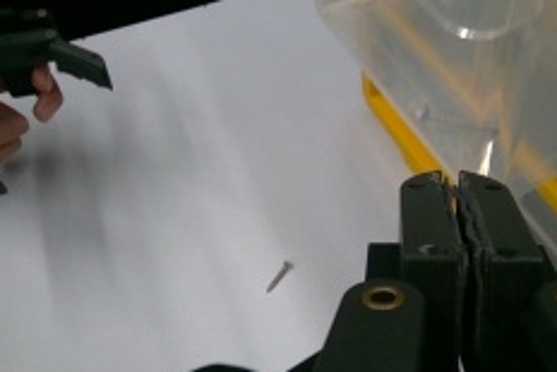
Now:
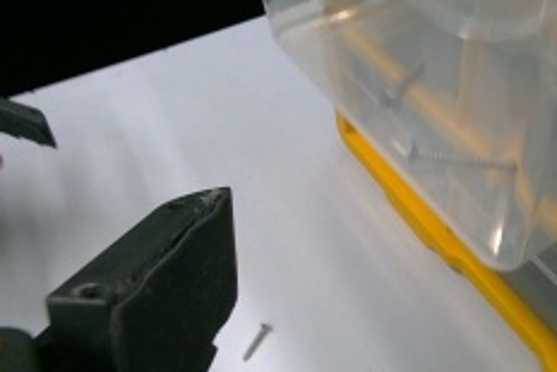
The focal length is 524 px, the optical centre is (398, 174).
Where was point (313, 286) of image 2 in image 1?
[332, 233]
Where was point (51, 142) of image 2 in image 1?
[109, 85]
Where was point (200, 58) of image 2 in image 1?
[238, 16]
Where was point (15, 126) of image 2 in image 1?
[79, 68]
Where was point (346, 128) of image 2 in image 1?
[371, 91]
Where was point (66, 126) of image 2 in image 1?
[114, 72]
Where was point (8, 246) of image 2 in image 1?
[63, 177]
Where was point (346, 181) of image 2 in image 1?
[368, 140]
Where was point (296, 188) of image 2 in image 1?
[321, 144]
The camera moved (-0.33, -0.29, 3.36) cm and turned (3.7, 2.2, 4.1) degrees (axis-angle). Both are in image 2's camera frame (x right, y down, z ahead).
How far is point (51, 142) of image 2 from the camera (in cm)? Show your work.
Match in image 1: (109, 85)
Lens distortion: small
Without the rotation = (109, 85) rotated by (-3.7, -2.2, -4.1) degrees = (80, 140)
Disparity in x = 80 - 51 = 29 px
Pixels from centre = 80 - 398 = -318 px
Depth = (focal length * move right - pixels from centre * move ahead) / disparity = (524 * (-0.33) - (-318) * 3.36) / 29 = (-172.92 - (-1068.48)) / 29 = 895.56 / 29 = 30.9 cm
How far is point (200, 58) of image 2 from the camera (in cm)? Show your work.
Match in image 1: (238, 16)
Lens distortion: small
Without the rotation = (238, 16) rotated by (-3.7, -2.2, -4.1) degrees = (209, 63)
Disparity in x = 209 - 200 = 9 px, too small to triangulate
Depth by eye ~ 52.3 cm
